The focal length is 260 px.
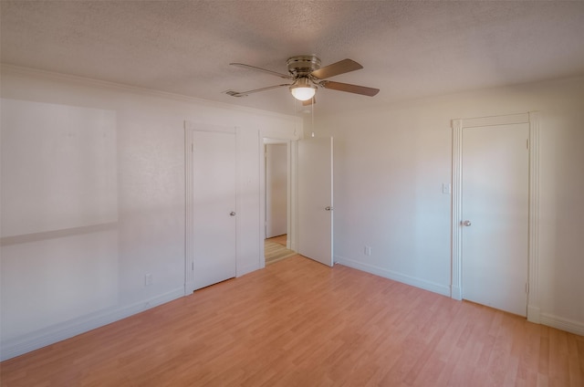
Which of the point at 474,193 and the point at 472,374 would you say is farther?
the point at 474,193

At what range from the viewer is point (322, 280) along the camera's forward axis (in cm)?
360

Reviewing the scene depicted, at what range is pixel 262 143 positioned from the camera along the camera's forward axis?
403 cm

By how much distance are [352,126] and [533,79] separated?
1.99 meters

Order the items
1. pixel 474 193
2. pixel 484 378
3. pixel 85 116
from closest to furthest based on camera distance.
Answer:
pixel 484 378 < pixel 85 116 < pixel 474 193

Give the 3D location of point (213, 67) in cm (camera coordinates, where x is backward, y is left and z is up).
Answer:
(-221, 65, 106)

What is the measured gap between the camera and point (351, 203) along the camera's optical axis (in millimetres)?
4023

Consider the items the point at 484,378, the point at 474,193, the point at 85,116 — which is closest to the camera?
the point at 484,378

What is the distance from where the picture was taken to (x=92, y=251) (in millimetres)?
2551

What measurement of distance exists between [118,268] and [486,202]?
396cm

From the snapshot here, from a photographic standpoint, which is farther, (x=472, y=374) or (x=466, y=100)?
(x=466, y=100)

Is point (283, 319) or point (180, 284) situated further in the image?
point (180, 284)

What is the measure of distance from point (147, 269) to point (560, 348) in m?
3.98

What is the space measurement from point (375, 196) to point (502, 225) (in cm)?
144

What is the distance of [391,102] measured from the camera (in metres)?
3.43

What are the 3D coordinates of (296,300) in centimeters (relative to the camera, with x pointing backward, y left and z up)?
(-306, -5, -125)

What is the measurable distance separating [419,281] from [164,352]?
2.96 m

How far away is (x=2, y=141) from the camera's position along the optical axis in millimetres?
2104

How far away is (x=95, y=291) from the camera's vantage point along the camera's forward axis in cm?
258

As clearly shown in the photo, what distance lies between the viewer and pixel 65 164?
93.6 inches

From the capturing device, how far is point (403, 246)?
11.5 ft

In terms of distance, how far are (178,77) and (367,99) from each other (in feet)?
7.08

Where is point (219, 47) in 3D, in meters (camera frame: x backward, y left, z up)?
(-1.85, 0.51, 1.02)
